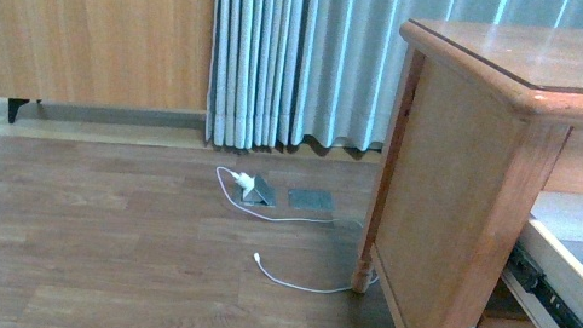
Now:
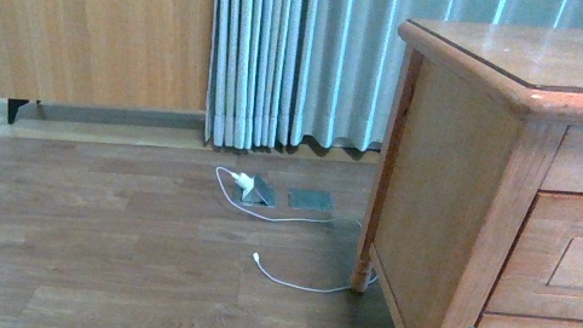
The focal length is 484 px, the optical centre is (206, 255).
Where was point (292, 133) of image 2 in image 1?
[292, 133]
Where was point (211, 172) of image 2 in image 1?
[211, 172]
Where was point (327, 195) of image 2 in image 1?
[328, 195]
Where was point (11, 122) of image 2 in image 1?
[12, 122]
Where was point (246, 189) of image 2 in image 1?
[246, 189]
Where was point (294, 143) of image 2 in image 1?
[295, 143]
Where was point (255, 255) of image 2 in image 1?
[256, 255]
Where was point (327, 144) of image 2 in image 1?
[327, 144]
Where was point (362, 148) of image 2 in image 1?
[362, 148]
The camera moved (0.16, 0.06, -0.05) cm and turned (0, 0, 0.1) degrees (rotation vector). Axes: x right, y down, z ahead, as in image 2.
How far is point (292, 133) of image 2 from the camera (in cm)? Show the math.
In image 1: (292, 133)
Lens distortion: small
With the camera's turn undone = (292, 133) rotated by (0, 0, -0.1) degrees = (292, 133)
Parallax in x = 292 - 292 = 0 px, too small to triangulate
Depth by eye: about 157.2 cm
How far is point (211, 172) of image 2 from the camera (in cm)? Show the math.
In image 1: (211, 172)
Lens distortion: small
With the camera's turn undone = (211, 172) rotated by (0, 0, -0.1) degrees = (211, 172)
Parallax in x = 211 - 211 = 0 px, too small to triangulate
Depth by eye: about 146.6 cm
